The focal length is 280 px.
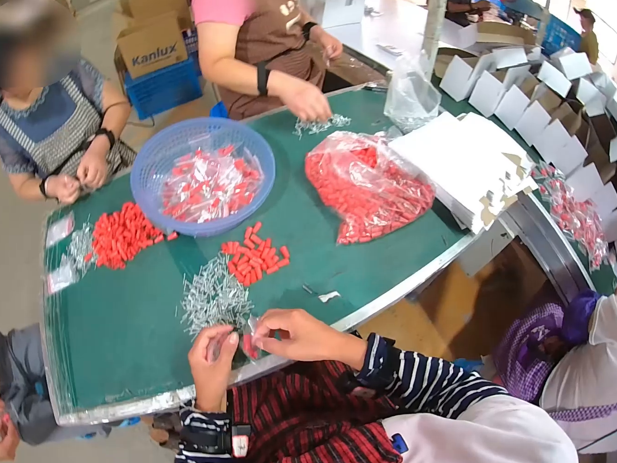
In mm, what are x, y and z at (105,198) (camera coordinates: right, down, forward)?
(-519, -81, 594)

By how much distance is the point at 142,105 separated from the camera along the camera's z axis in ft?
5.688

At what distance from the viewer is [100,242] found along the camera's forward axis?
0.500m

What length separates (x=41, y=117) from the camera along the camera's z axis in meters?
0.463

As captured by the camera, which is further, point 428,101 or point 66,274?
point 428,101

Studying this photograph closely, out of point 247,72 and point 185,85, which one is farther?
point 185,85

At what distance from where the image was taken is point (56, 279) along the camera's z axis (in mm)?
446

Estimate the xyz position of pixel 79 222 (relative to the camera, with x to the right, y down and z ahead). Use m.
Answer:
(-0.564, -0.015, 0.536)

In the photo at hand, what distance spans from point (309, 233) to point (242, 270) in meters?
0.145

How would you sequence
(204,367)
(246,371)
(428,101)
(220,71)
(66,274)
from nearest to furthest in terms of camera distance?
(204,367) → (246,371) → (66,274) → (220,71) → (428,101)

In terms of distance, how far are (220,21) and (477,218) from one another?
0.774m

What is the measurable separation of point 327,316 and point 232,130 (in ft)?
1.413

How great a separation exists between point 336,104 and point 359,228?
487 millimetres

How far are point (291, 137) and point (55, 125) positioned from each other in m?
0.666

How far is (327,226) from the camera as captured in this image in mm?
558

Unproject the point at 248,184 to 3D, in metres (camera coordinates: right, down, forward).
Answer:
(-0.118, -0.093, 0.551)

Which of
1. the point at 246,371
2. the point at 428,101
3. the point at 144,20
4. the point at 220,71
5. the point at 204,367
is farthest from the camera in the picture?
the point at 144,20

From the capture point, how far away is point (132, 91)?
1.663m

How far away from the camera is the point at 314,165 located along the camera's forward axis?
587 millimetres

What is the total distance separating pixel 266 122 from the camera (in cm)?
72.1

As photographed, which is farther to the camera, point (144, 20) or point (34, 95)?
point (144, 20)

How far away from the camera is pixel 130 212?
0.539 meters

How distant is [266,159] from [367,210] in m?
0.217
